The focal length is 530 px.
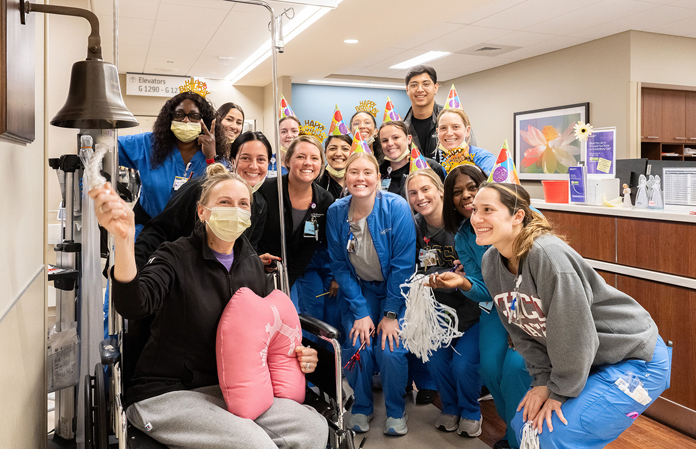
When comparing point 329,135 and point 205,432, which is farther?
point 329,135

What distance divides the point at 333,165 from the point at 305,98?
21.6 ft

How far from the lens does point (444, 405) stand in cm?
277

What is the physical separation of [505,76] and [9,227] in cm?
800

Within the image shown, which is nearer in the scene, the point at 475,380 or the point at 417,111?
the point at 475,380

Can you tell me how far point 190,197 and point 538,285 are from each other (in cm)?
144

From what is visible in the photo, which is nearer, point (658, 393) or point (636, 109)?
point (658, 393)

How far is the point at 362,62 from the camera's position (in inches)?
317

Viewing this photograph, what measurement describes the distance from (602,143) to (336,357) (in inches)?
110

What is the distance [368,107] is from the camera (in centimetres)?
442

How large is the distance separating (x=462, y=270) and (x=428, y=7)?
3.30m

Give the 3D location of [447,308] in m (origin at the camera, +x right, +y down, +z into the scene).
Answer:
(0.51, 0.43, 2.70)

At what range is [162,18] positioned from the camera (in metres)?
5.45

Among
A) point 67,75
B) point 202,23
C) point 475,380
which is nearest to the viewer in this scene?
point 475,380

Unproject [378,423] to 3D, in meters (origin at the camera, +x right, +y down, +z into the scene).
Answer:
(0.16, 1.07, 2.82)

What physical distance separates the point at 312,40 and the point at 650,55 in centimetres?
404

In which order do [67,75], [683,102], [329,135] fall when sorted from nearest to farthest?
[329,135] → [67,75] → [683,102]

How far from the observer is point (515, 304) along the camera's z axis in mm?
1993

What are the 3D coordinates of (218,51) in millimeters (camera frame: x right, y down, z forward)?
(-1735, -2314, 7027)

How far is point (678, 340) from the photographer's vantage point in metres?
2.83

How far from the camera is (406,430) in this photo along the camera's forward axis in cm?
272

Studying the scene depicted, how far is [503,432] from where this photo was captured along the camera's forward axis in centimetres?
272

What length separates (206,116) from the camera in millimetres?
2711
